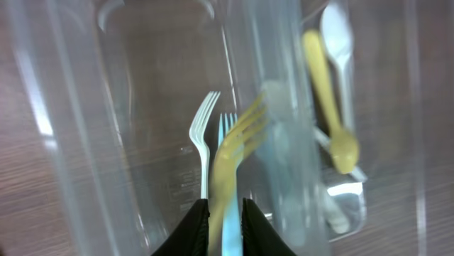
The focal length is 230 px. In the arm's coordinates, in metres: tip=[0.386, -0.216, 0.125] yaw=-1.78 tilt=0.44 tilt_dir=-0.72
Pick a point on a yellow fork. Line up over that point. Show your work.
Yellow fork: at (246, 135)
Going straight down, the gripper lands at: (195, 152)
Error right in the image ≈ 0.050 m
Error up in the image ≈ 0.017 m
Image right, in the arm's axes = (cos(yaw), sin(yaw)) = (cos(-1.78), sin(-1.78)) = (-0.208, -0.978)
Image up, in the arm's axes = (-sin(yaw), cos(yaw)) = (0.978, -0.208)
Move = error right × image right + error up × image up = 0.050 × (-0.208, -0.978) + 0.017 × (0.978, -0.208) = (0.006, -0.052) m
Target = tip + move = (0.386, -0.216) + (0.006, -0.052) = (0.392, -0.268) m
Length of the move = √(0.006² + (-0.052)²) = 0.052 m
Lined up before the move (within 0.02 m)? 0.052 ≥ 0.02, so no
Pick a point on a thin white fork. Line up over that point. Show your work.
Thin white fork: at (197, 128)
Going straight down, the gripper lands at: (195, 152)
Error right in the image ≈ 0.001 m
Error up in the image ≈ 0.024 m
Image right, in the arm's axes = (cos(yaw), sin(yaw)) = (cos(-1.78), sin(-1.78)) = (-0.208, -0.978)
Image up, in the arm's axes = (-sin(yaw), cos(yaw)) = (0.978, -0.208)
Move = error right × image right + error up × image up = 0.001 × (-0.208, -0.978) + 0.024 × (0.978, -0.208) = (0.023, -0.006) m
Target = tip + move = (0.386, -0.216) + (0.023, -0.006) = (0.409, -0.222) m
Length of the move = √(0.023² + (-0.006)²) = 0.024 m
Lined up before the move (within 0.02 m)? 0.024 ≥ 0.02, so no
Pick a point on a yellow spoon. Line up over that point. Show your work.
Yellow spoon: at (344, 146)
Going straight down, the gripper lands at: (195, 152)
Error right in the image ≈ 0.157 m
Error up in the image ≈ 0.005 m
Image right, in the arm's axes = (cos(yaw), sin(yaw)) = (cos(-1.78), sin(-1.78)) = (-0.208, -0.978)
Image up, in the arm's axes = (-sin(yaw), cos(yaw)) = (0.978, -0.208)
Move = error right × image right + error up × image up = 0.157 × (-0.208, -0.978) + 0.005 × (0.978, -0.208) = (-0.028, -0.155) m
Target = tip + move = (0.386, -0.216) + (-0.028, -0.155) = (0.358, -0.371) m
Length of the move = √((-0.028)² + (-0.155)²) = 0.158 m
Lined up before the move (within 0.02 m)? 0.158 ≥ 0.02, so no
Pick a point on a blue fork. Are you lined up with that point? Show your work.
Blue fork: at (232, 242)
Going straight down, the gripper lands at: (195, 152)
Error right in the image ≈ 0.035 m
Error up in the image ≈ -0.089 m
Image right, in the arm's axes = (cos(yaw), sin(yaw)) = (cos(-1.78), sin(-1.78)) = (-0.208, -0.978)
Image up, in the arm's axes = (-sin(yaw), cos(yaw)) = (0.978, -0.208)
Move = error right × image right + error up × image up = 0.035 × (-0.208, -0.978) + (-0.089) × (0.978, -0.208) = (-0.094, -0.016) m
Target = tip + move = (0.386, -0.216) + (-0.094, -0.016) = (0.292, -0.232) m
Length of the move = √((-0.094)² + (-0.016)²) = 0.095 m
Lined up (within 0.02 m)? 0.095 ≥ 0.02, so no
